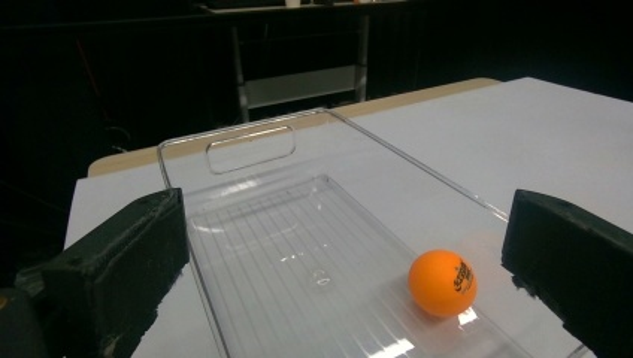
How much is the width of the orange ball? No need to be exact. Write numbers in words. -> Four centimetres.
